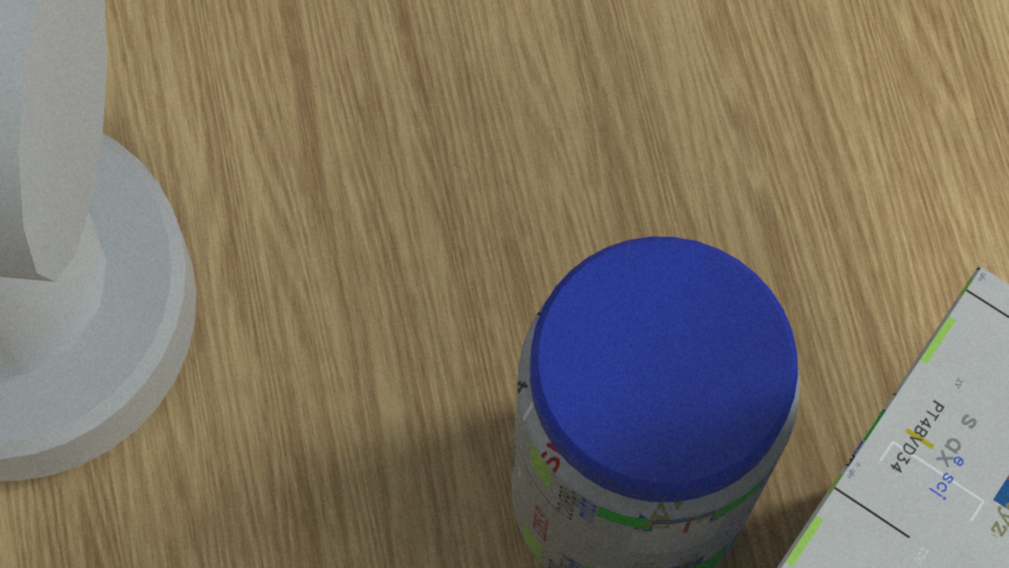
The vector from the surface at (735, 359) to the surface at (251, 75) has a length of 25.2 centimetres.
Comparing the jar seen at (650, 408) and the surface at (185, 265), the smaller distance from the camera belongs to the jar seen at (650, 408).
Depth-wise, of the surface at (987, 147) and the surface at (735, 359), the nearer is the surface at (735, 359).
